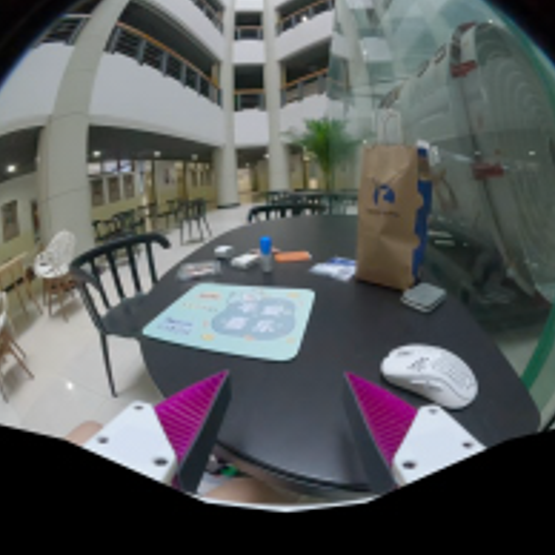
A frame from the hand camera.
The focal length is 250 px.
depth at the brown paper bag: 0.431 m.
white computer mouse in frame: True.
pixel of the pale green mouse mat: (233, 318)
